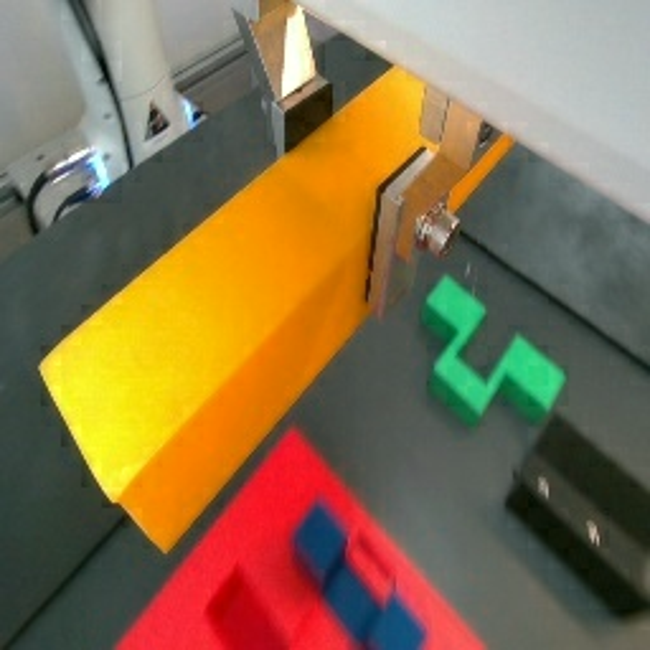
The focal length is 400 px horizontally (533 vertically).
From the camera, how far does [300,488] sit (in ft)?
1.161

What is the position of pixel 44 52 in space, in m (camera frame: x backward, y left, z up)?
(-0.688, 0.477, 0.362)

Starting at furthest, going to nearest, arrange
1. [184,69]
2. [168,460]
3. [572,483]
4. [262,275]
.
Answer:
[184,69]
[572,483]
[262,275]
[168,460]

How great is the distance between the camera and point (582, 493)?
40.1cm

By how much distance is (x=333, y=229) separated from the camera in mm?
127

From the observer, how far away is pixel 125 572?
0.371 metres

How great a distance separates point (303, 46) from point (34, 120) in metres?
0.798

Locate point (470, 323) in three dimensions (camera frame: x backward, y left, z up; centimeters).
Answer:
(-47.2, -18.3, 0.4)

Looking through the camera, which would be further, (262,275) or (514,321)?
(514,321)

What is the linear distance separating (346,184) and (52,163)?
2.256ft

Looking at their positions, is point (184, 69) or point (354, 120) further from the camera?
point (184, 69)

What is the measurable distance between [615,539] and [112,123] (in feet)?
2.158

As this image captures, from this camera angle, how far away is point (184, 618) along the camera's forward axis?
1.003 feet

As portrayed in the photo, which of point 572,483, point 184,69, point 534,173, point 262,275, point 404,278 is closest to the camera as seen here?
point 262,275

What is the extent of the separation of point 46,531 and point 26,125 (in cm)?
61.5

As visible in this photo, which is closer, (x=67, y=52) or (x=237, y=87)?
(x=67, y=52)

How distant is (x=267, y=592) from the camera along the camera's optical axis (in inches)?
12.40

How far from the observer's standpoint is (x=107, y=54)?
1.469 feet

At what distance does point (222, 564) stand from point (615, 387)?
1.529ft

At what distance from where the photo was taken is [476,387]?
43.2 cm

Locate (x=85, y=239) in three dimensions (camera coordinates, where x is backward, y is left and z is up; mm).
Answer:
(-367, 216, 61)

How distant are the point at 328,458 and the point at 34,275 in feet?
1.005

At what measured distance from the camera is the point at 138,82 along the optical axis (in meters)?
0.476
